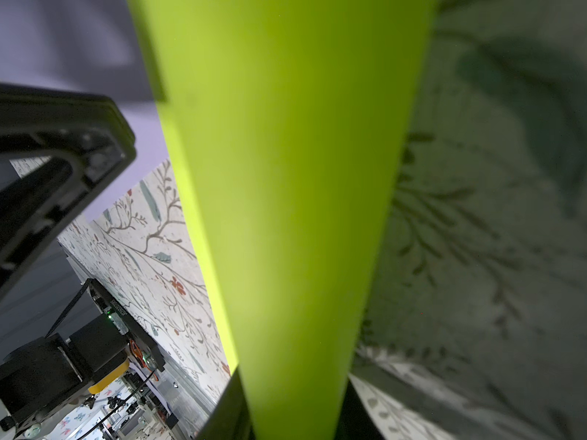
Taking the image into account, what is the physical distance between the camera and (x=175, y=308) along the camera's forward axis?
19.7cm

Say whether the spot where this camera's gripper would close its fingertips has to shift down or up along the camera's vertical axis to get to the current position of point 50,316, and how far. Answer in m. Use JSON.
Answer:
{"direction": "down", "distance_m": 0.165}

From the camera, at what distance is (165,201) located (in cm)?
12.1

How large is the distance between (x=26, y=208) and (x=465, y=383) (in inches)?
4.77

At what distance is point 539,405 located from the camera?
0.06m

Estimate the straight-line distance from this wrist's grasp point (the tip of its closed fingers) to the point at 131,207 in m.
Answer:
0.13

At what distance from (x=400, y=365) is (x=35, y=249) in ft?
0.35

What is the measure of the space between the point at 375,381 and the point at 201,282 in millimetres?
97

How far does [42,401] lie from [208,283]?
1.154 ft

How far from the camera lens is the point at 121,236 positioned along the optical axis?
0.658 ft

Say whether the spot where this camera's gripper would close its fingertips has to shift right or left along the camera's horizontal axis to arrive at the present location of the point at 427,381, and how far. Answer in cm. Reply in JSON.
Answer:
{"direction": "right", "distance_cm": 3.8}

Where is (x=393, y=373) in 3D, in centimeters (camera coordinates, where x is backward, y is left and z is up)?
(-7.8, -3.1, -4.4)

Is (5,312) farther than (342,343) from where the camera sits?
Yes

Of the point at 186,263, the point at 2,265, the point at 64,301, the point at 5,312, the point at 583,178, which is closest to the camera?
the point at 583,178

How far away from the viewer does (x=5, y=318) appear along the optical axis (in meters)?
0.52

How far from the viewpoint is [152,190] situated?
0.407 ft

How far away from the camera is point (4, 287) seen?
6.5cm

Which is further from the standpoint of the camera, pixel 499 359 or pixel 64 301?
pixel 64 301

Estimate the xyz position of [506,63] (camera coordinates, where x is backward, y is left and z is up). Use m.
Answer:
(-0.035, -0.030, 0.021)

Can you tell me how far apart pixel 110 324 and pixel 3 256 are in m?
0.40

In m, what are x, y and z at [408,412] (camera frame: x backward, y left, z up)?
(-0.082, -0.038, -0.059)

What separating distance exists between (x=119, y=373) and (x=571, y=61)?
51.8 centimetres

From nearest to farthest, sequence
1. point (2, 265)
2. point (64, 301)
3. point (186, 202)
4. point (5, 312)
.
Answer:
point (2, 265) < point (186, 202) < point (5, 312) < point (64, 301)

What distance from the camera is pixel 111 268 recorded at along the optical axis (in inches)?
11.38

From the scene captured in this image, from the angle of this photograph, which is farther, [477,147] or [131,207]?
[131,207]

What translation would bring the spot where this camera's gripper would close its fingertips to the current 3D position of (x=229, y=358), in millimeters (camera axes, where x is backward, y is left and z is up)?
(-60, 40, -31)

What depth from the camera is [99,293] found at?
1.365 ft
